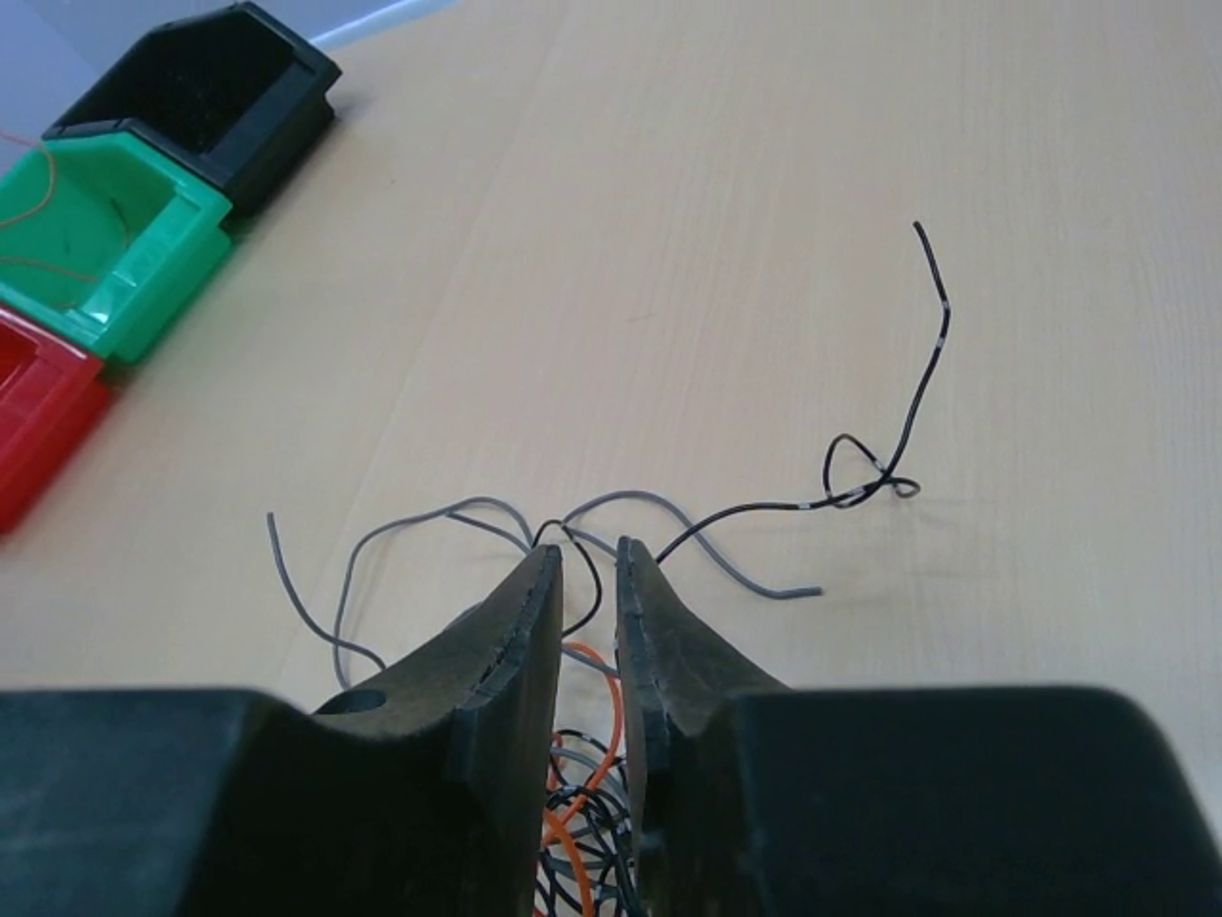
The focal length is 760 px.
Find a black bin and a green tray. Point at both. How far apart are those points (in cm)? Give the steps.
Black bin: at (222, 90), depth: about 56.3 cm
Green tray: at (107, 186), depth: about 50.1 cm
Difference in the image plane: about 10.5 cm
Depth difference = 56.3 - 50.1 = 6.2 cm
Distance = sqrt(difference in the image plane^2 + depth difference^2) = sqrt(10.5^2 + 6.2^2) = 12.2 cm
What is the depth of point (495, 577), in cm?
25.7
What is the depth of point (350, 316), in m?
0.380
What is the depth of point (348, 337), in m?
0.372
